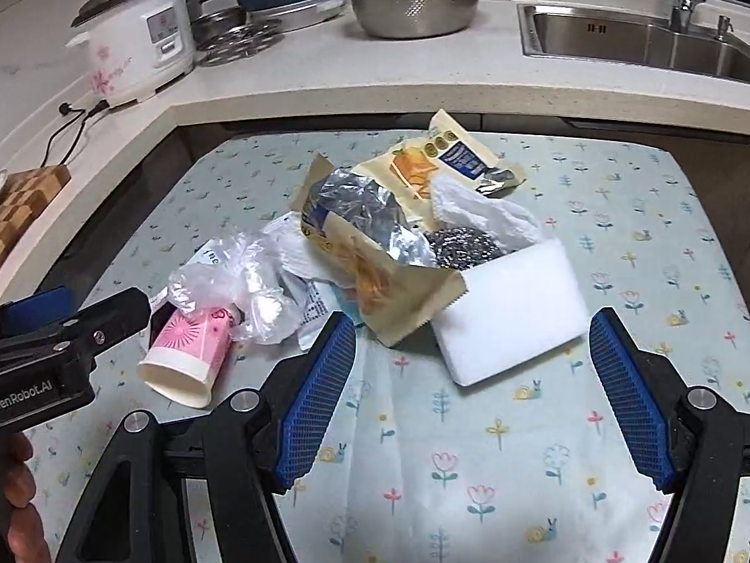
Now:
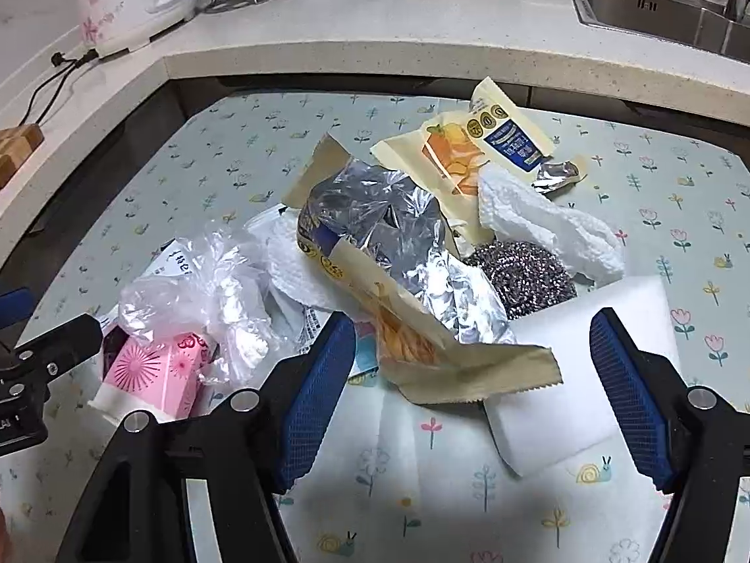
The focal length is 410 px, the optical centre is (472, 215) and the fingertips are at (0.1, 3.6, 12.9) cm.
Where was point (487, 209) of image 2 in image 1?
[437, 206]
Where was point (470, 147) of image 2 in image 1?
[427, 164]
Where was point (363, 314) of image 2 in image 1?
[348, 282]
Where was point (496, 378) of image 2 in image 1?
[433, 302]
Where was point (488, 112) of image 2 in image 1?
[442, 137]
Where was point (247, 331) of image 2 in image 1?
[266, 297]
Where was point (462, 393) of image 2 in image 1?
[415, 321]
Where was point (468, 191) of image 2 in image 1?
[425, 196]
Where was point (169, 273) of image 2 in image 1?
[205, 263]
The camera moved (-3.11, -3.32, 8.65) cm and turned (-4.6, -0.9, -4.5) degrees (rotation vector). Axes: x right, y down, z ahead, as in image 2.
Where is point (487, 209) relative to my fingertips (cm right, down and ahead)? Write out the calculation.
Same point in image 1: (437, 206)
Lens distortion: small
Without the rotation = (437, 206) rotated by (4.6, 0.9, 4.5) degrees = (445, 171)
Parallax in x = 445 - 487 = -42 px
Pixels from centre = 445 - 472 = -27 px
Depth = (focal length × move right - pixels from centre × move ahead) / parallax = (410 × (-3.11) - (-27) × 8.65) / (-42) = (-1275.1 - (-233.55)) / (-42) = -1041.55 / (-42) = 24.8 cm
Right of the camera = (x - centre x) × depth / focal length = (487 - 472) × 24.8 / 410 = 0.9 cm
Down from the camera = (y - centre y) × depth / focal length = (209 - 215) × 24.8 / 410 = -0.4 cm
From the fingertips = (right, down, depth) - fingertips = (0.9, -0.4, 24.8) - (0.1, 3.6, 12.9) = (0.8, -4.0, 11.9) cm
Between the fingers? no
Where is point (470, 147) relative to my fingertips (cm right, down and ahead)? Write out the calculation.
Same point in image 1: (427, 164)
Lens distortion: small
Without the rotation = (427, 164) rotated by (4.6, 0.9, 4.5) degrees = (438, 127)
Parallax in x = 438 - 470 = -32 px
Pixels from centre = 438 - 472 = -34 px
Depth = (focal length × move right - pixels from centre × move ahead) / parallax = (410 × (-3.11) - (-34) × 8.65) / (-32) = (-1275.1 - (-294.1)) / (-32) = -981 / (-32) = 30.7 cm
Right of the camera = (x - centre x) × depth / focal length = (470 - 472) × 30.7 / 410 = -0.1 cm
Down from the camera = (y - centre y) × depth / focal length = (147 - 215) × 30.7 / 410 = -5.1 cm
From the fingertips = (right, down, depth) - fingertips = (-0.1, -5.1, 30.7) - (0.1, 3.6, 12.9) = (-0.2, -8.7, 17.8) cm
Between the fingers? no
